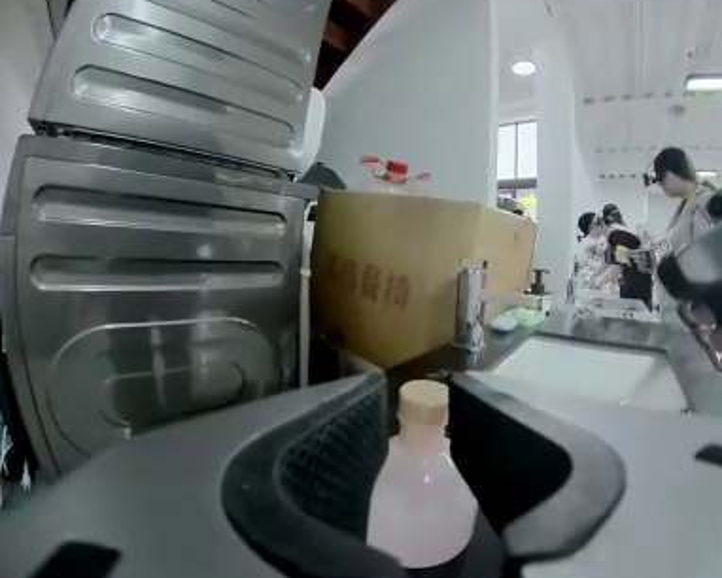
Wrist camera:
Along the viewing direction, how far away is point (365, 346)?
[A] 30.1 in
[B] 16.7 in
A
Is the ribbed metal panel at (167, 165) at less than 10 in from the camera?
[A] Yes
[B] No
B
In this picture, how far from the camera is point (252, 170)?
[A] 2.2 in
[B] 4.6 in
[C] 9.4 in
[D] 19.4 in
D
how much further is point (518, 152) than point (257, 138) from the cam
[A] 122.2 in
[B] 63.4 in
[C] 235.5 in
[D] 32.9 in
A
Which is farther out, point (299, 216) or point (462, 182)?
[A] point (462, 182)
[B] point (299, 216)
A
